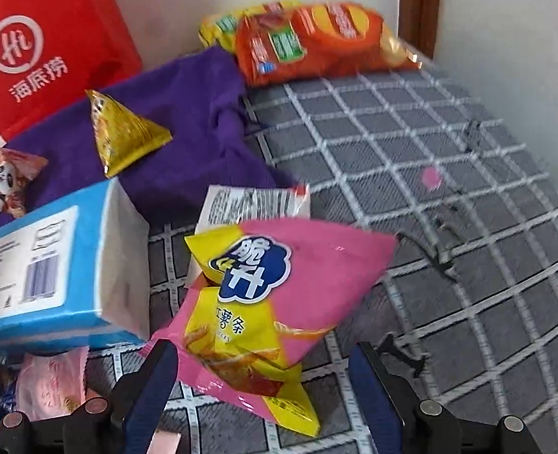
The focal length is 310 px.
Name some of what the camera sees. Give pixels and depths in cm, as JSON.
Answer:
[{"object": "checked counter", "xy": [432, 136], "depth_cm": 23.9}, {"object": "pink-yellow potato stick bag", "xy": [273, 301], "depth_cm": 10.9}]

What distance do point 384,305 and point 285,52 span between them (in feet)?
0.837

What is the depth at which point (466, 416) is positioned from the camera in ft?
0.382

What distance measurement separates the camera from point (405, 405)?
0.066 meters

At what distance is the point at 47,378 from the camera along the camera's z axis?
13.3 cm

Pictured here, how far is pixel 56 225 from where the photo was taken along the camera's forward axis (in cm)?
14.9

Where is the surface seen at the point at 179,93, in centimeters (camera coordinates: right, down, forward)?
(-10.6, -15.0, 30.4)

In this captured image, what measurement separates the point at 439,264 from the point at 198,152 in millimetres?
202

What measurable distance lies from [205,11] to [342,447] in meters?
0.536

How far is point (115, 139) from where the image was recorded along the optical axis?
23.2 centimetres

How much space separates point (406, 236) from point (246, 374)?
0.131 meters

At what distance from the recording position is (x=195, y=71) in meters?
0.299

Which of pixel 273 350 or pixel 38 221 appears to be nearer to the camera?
pixel 273 350

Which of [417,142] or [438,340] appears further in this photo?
[417,142]

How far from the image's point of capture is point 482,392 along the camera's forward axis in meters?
0.122

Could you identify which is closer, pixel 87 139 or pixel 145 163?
pixel 145 163

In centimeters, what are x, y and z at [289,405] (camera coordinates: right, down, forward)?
(0.5, 7.6, 11.6)

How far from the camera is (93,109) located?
0.741 feet
